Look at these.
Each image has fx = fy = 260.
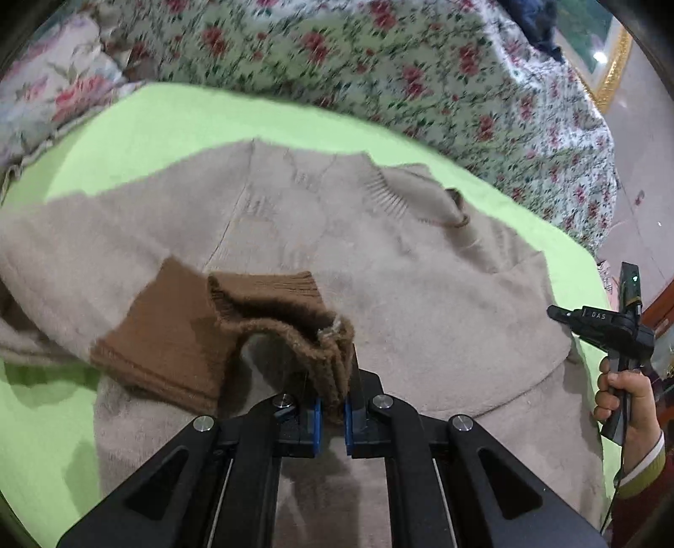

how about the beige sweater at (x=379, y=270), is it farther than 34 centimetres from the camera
No.
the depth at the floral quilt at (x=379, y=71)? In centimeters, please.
Roughly 26.9 centimetres from the viewpoint.
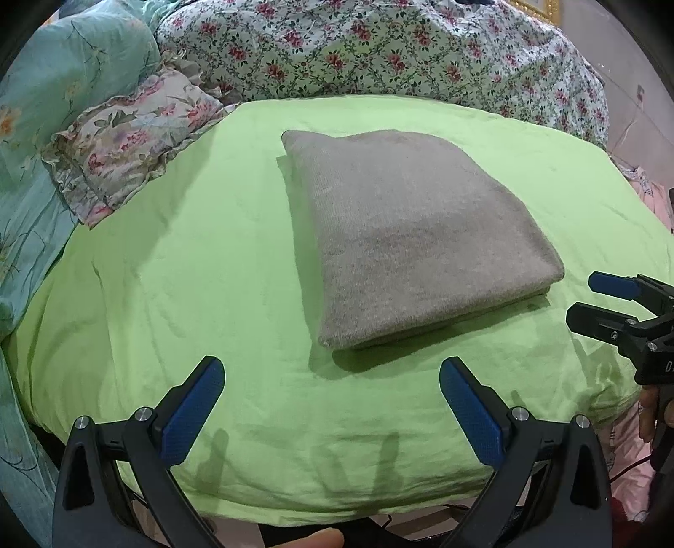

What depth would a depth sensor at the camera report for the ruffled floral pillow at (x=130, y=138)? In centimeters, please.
Looks like 31.9 centimetres.
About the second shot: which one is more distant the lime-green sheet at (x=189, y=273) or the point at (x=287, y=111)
The point at (x=287, y=111).
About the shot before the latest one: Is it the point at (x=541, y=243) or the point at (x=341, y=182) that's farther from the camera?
The point at (x=541, y=243) lies farther out.
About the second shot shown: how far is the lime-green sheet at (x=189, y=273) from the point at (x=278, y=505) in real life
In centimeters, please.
About 22.4 centimetres, straight-line.
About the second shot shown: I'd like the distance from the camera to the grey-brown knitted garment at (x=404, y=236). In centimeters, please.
About 18.1 centimetres from the camera.
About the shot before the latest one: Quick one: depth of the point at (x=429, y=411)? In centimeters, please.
Roughly 14.7 centimetres.
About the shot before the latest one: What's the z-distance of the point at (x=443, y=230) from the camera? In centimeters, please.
It's about 25.2 centimetres away.
